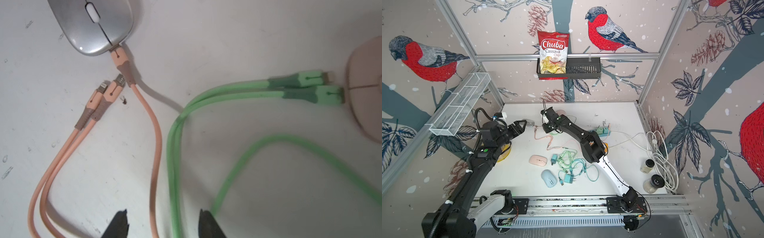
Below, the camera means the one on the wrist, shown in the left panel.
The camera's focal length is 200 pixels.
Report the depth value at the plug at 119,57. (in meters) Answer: The camera is 0.143 m from the plug at 119,57.
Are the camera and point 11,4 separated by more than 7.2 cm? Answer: Yep.
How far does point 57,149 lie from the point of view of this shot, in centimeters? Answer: It's roughly 14.2 cm from the lens.
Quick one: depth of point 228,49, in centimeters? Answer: Around 14.7 cm.
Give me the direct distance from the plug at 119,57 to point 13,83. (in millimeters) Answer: Approximately 103 mm.
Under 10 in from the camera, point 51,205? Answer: Yep.
